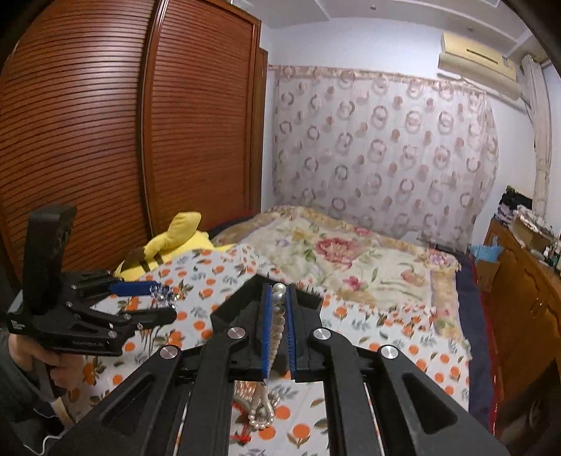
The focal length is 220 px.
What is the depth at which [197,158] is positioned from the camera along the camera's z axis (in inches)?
39.57

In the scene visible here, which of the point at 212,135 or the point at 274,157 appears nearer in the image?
the point at 212,135

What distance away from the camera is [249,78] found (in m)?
1.121

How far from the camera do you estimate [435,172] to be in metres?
1.547

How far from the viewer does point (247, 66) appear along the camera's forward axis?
1071mm

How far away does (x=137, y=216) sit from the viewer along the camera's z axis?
82.1 centimetres

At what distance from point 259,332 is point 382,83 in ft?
7.220

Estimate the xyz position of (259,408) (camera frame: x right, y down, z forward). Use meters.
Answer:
(-0.026, 0.226, 0.203)

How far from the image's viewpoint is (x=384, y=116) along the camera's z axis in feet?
5.348

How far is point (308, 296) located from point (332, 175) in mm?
1904

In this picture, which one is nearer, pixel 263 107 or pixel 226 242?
pixel 226 242

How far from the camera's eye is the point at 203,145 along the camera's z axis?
1013mm

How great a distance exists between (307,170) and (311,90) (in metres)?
0.855

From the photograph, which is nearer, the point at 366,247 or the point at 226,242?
the point at 226,242

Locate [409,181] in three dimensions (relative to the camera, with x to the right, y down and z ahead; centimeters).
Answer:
(117.4, -44.0, 171.1)

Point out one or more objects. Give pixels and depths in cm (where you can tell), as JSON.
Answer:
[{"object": "pearl necklace", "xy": [277, 319]}, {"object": "comb", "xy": [162, 293], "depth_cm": 20.1}]

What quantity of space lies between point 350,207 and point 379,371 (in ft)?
7.048

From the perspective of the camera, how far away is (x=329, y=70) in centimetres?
169.6
